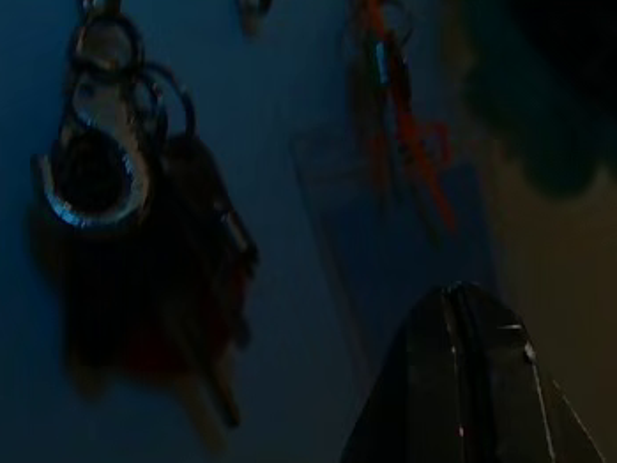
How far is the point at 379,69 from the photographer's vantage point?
0.214 metres

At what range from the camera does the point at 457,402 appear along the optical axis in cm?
7.8

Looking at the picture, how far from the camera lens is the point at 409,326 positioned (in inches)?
3.75

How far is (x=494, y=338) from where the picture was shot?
0.086 m

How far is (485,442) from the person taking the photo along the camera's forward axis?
0.237 ft

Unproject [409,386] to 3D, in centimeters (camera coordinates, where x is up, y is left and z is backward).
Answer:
(-1.8, -1.2, -8.4)

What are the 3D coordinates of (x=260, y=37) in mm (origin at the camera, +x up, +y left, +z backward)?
(52, 12, -192)

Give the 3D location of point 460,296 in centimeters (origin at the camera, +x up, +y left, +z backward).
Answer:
(-0.9, -2.1, -9.7)

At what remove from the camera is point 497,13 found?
0.627 ft

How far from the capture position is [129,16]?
170 mm

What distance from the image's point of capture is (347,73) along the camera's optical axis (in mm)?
210

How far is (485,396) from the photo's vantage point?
0.077m
